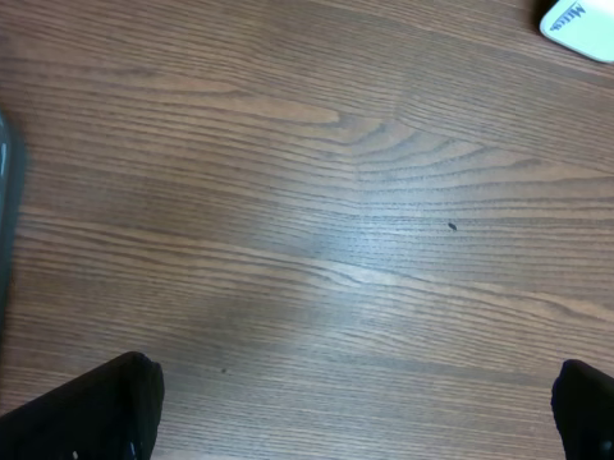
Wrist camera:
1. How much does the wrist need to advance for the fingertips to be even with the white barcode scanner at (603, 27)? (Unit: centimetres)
31
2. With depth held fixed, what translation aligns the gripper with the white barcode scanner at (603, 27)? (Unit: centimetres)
right by 21 / up by 7
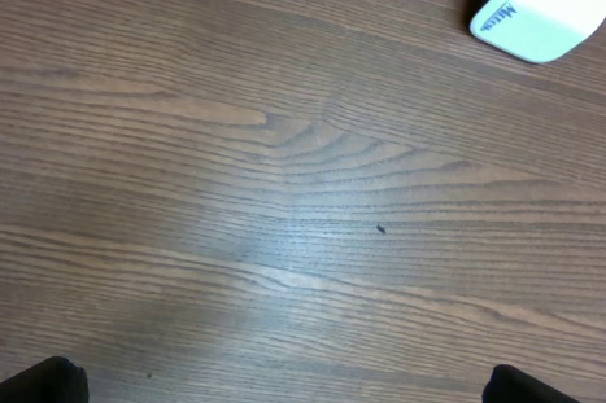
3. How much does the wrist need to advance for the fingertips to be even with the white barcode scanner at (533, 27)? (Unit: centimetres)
31
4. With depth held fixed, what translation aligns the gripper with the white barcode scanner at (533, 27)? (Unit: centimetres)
right by 21 / up by 7
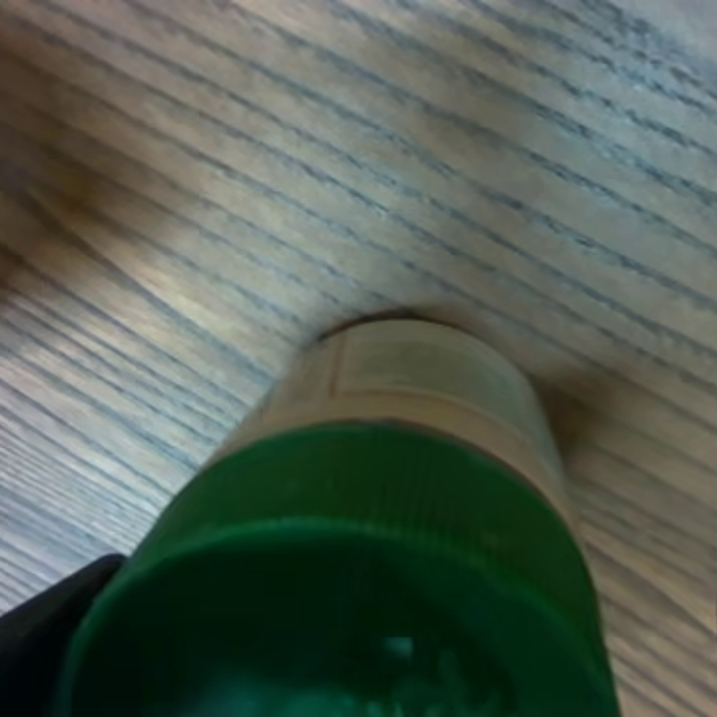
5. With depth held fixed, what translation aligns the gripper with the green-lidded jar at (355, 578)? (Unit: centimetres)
left by 1 / up by 3
